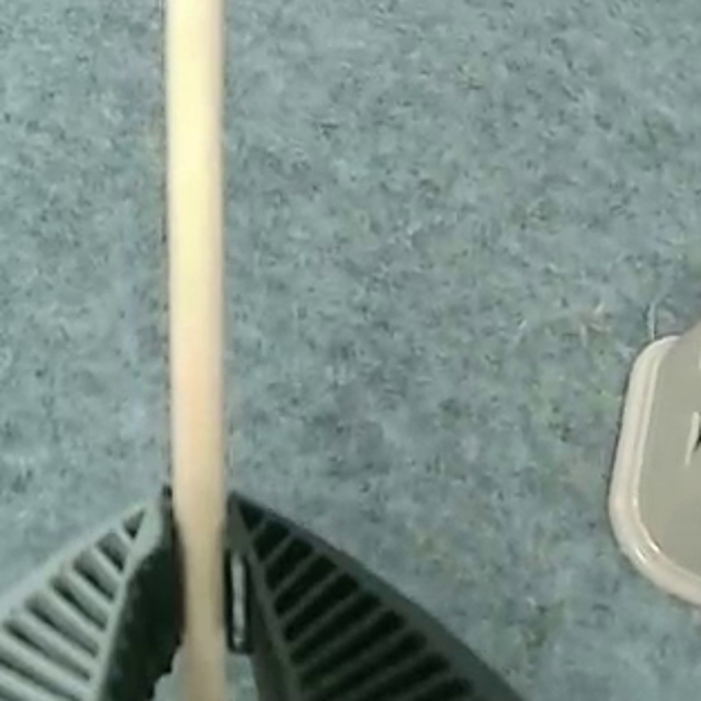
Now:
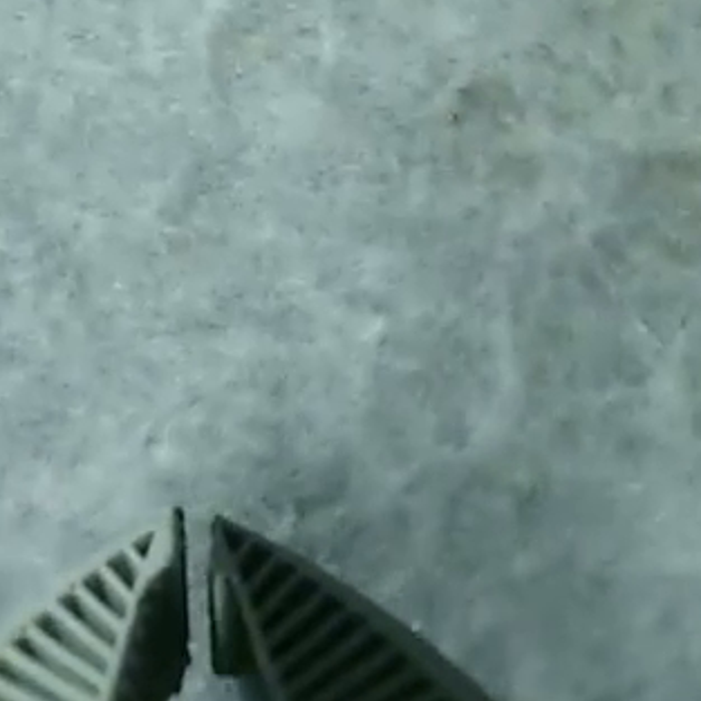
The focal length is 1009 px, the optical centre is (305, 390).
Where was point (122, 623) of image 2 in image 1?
on the gripper
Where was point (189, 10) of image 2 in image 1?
hidden
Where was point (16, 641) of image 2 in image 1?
on the gripper
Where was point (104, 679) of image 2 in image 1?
on the gripper
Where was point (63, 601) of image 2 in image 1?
on the gripper
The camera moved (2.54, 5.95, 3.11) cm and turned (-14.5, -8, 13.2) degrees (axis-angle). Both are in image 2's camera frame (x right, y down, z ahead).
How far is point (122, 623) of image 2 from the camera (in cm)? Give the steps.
Match in image 1: it moves with the camera, so can't triangulate
Depth ≈ 10.6 cm
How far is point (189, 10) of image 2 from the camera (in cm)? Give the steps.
Match in image 1: hidden, so can't triangulate
Depth ≈ 17.7 cm
